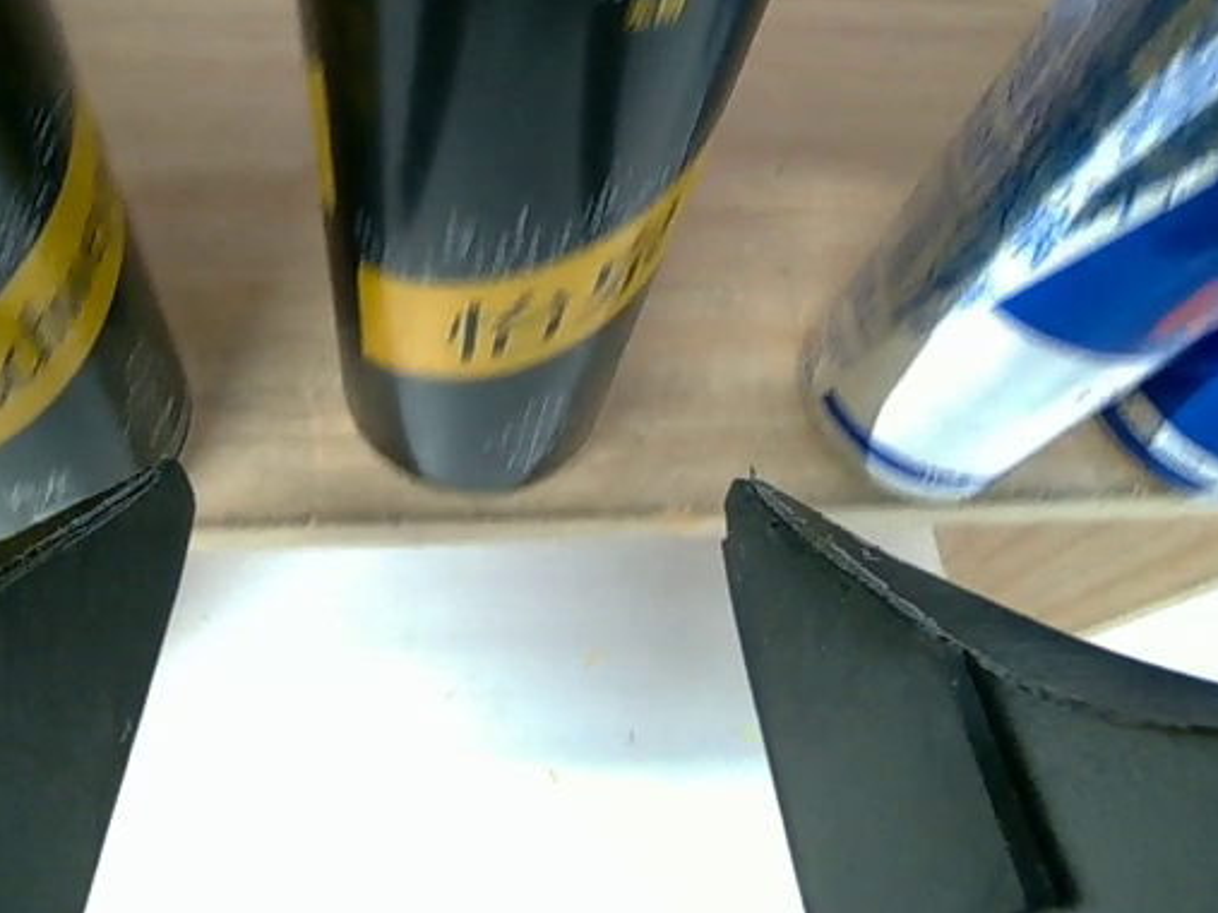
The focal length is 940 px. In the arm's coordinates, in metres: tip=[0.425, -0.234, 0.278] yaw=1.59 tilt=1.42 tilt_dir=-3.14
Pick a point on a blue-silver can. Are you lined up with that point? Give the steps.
Blue-silver can: pixel (1072, 279)
Spot straight below the gripper: (397, 761)
Error right in the image ≈ 0.091 m
Error up in the image ≈ 0.026 m
Image right, in the arm's axes = (cos(yaw), sin(yaw)) = (cos(1.59), sin(1.59)) = (-0.019, 1.000)
Image up, in the arm's axes = (-sin(yaw), cos(yaw)) = (-1.000, -0.019)
Move = error right × image right + error up × image up = 0.091 × (-0.019, 1.000) + 0.026 × (-1.000, -0.019) = (-0.028, 0.091) m
Target = tip + move = (0.425, -0.234) + (-0.028, 0.091) = (0.397, -0.143) m
Distance to move = √((-0.028)² + 0.091²) = 0.095 m
Lined up (within 0.02 m)? 0.095 ≥ 0.02, so no
